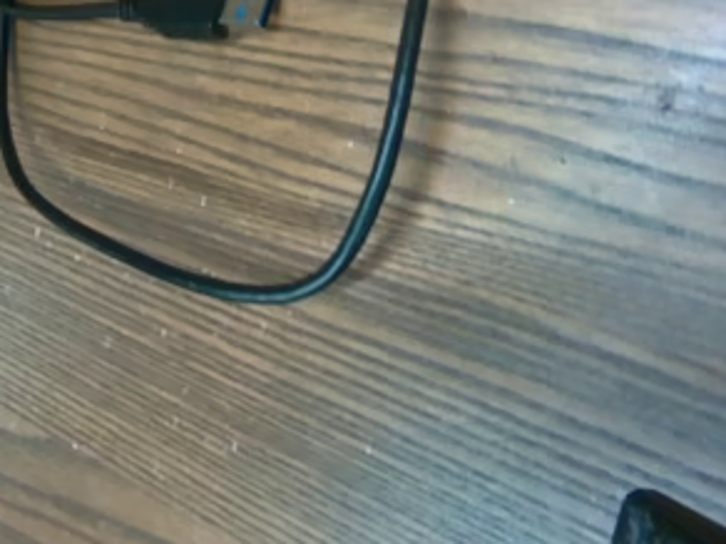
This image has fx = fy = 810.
**Question:** Who is nearer to the camera, point (41,498) or point (610,11)? Tell me briefly.
**Answer:** Point (610,11).

**Question:** Is point (307,108) more in the foreground than point (145,383)? (yes/no)
**Answer:** yes

**Question:** distance camera point (493,239)
Report lengths in m. Tell me briefly.
**Answer:** About 0.186 meters.

**Question:** Give me the range from the camera to point (471,498). Report lengths in m. Tell me briefly.
**Answer:** Somewhere near 0.198 meters.

**Question:** How far away from the viewer does point (394,291) sit? Report lengths in m. Tell me briefly.
**Answer:** Depth: 0.200 meters.

